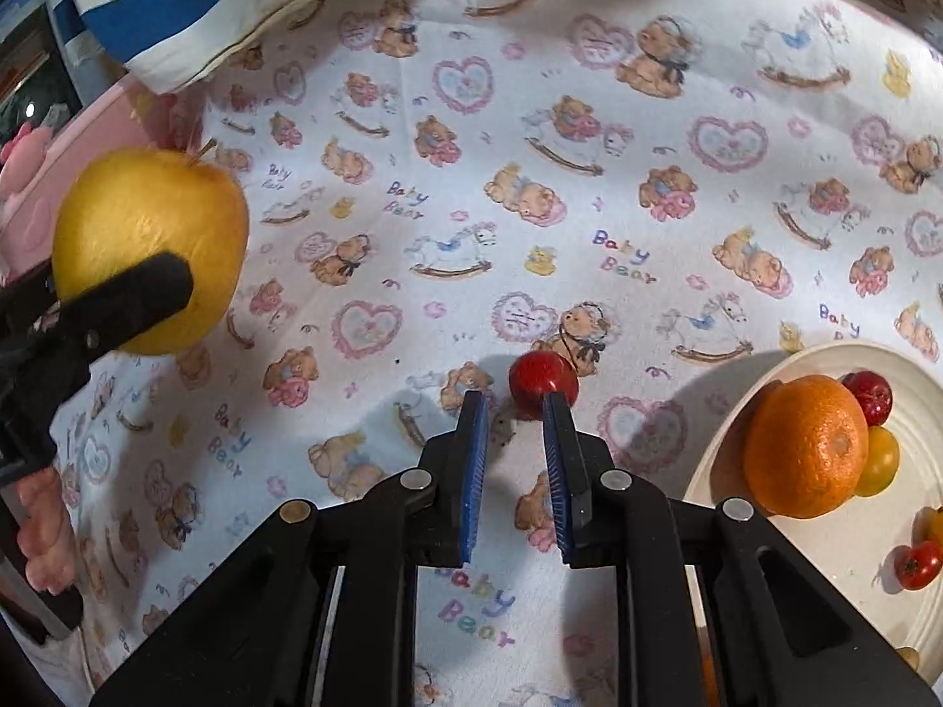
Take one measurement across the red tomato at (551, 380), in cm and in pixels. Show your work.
Real span ≈ 2.4 cm
Opposite edges: (511, 392), (576, 373)
Apparent span = sqrt((576 - 511)^2 + (392 - 373)^2) = 68 px
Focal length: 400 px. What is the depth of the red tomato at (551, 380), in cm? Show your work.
Distance from the camera = focal length * real span / apparent span = 400 * 2.4 / 68 = 14.1 cm
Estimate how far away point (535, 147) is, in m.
0.20
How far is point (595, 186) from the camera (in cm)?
20.3
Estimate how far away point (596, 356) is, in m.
0.17
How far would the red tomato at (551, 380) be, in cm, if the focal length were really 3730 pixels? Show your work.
Distance from the camera = focal length * real span / apparent span = 3730 * 2.4 / 68 = 131.6 cm
